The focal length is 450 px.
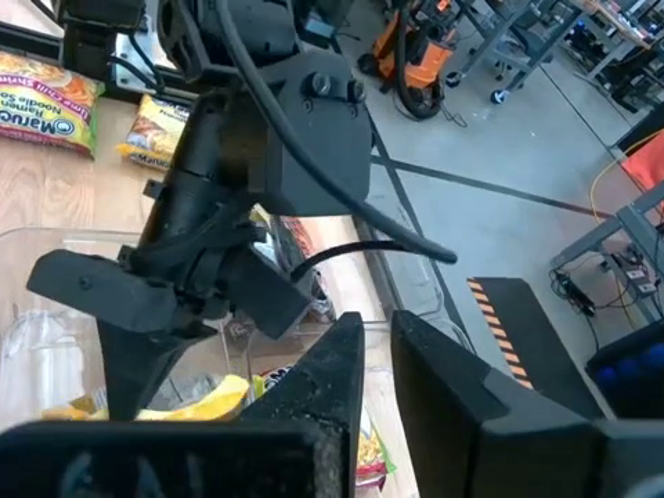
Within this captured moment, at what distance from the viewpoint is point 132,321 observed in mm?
184

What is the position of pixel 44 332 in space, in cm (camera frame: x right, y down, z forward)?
(-24.7, 7.2, 37.9)

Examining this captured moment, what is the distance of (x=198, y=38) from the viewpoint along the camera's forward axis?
22.0cm

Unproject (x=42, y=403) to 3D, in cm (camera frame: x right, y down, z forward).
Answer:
(-23.0, 12.2, 34.8)

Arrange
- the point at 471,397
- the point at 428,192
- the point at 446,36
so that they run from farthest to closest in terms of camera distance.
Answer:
the point at 446,36
the point at 428,192
the point at 471,397

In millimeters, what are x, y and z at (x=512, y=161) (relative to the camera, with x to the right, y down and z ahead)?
(1365, -665, 3377)

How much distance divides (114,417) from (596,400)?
242.8 centimetres

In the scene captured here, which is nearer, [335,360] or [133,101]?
[335,360]

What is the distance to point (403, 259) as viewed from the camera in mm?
621

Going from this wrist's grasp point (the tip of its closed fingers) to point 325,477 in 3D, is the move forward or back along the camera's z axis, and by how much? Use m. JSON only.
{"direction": "back", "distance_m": 0.070}

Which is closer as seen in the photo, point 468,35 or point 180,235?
point 180,235

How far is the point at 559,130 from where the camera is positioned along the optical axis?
14.314ft

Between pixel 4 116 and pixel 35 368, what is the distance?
0.267 meters

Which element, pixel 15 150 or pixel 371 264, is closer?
pixel 15 150

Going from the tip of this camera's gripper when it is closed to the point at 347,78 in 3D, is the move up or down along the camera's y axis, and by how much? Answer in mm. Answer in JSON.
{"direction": "up", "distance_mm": 98}

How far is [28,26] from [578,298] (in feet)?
9.058

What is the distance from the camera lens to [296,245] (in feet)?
1.422

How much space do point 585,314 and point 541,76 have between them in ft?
11.988

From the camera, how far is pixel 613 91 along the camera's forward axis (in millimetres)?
5775

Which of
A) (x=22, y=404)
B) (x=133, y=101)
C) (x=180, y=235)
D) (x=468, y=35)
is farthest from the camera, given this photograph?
(x=468, y=35)

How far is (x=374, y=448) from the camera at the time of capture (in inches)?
15.66

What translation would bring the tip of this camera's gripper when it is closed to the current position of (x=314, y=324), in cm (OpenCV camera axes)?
(-3.0, 6.5, 39.0)

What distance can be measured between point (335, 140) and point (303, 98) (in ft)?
0.077

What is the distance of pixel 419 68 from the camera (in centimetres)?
286.5

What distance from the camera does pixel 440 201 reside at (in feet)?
8.344

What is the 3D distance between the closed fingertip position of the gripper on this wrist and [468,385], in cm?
4.4

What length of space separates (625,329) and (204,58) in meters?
3.027
